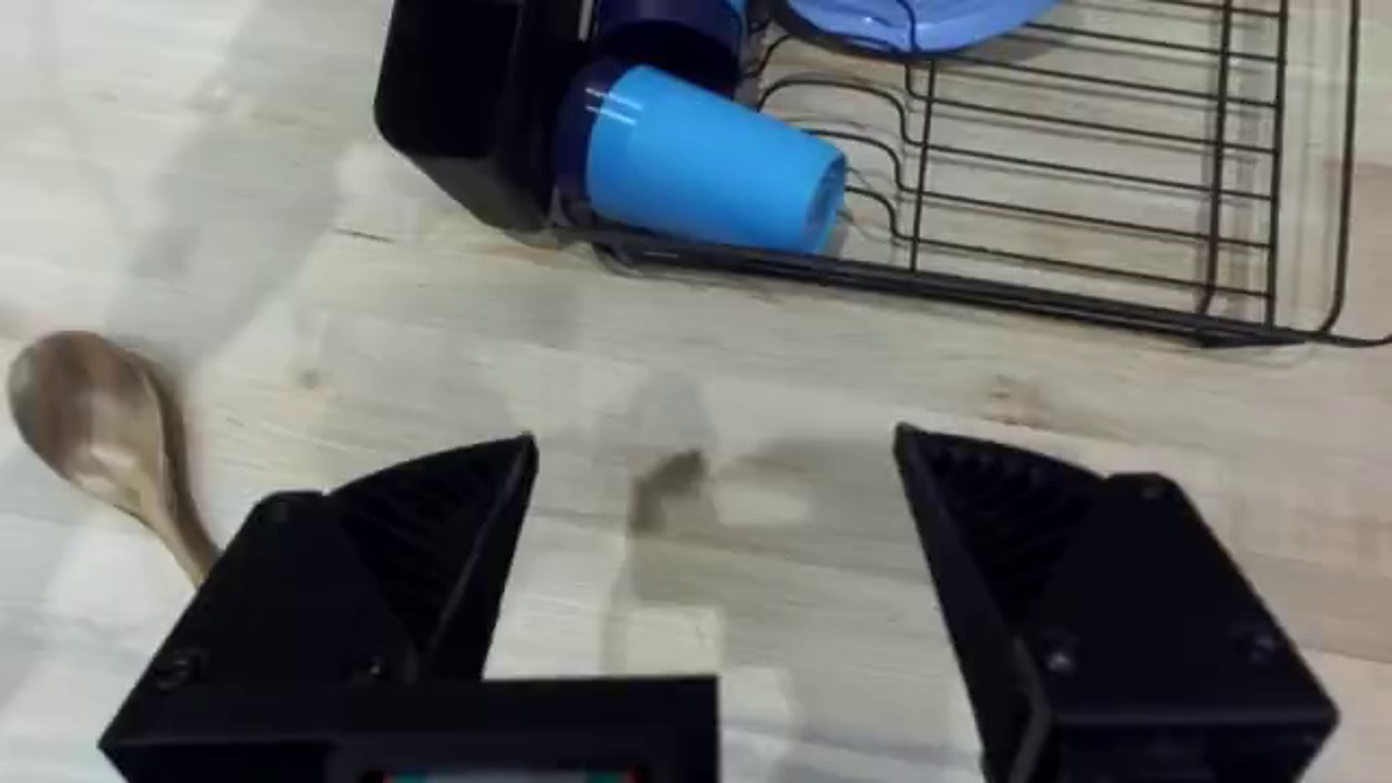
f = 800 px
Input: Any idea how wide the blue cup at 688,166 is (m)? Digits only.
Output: 0.064
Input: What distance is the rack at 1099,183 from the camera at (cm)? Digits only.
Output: 44.9
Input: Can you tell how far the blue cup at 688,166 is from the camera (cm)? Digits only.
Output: 34.7
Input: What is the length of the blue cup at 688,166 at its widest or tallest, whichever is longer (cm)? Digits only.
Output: 13.1
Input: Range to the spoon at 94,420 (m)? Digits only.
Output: 0.423
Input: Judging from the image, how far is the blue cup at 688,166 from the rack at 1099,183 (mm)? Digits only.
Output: 252
